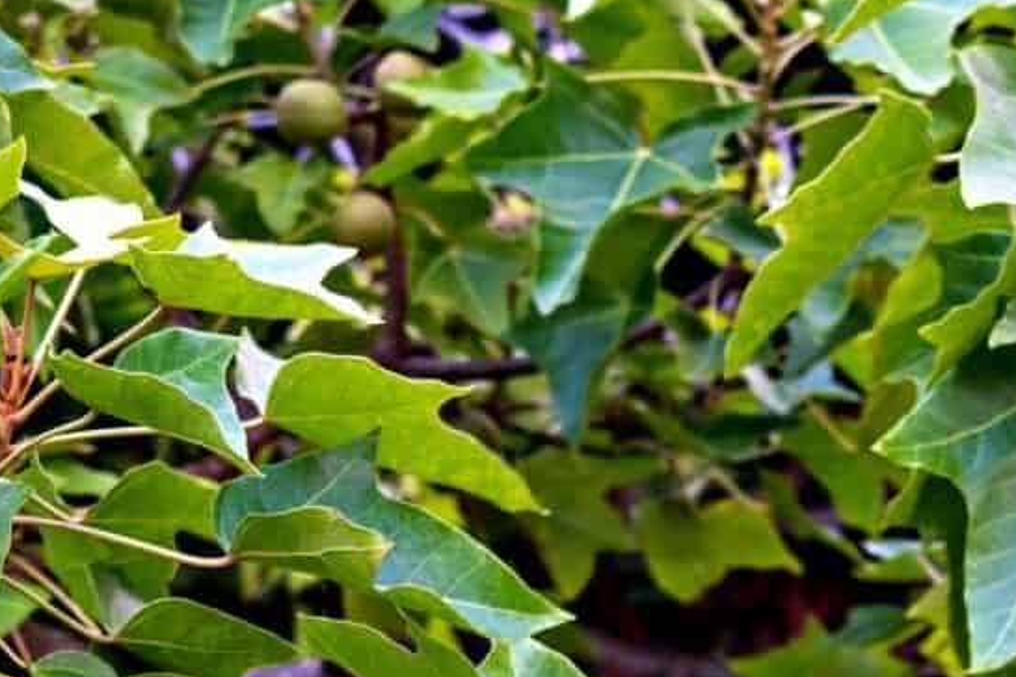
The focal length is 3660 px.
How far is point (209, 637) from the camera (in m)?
1.531
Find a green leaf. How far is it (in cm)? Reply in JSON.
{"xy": [412, 540], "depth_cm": 147.8}
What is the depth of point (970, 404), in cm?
167.1
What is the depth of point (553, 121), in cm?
201.3
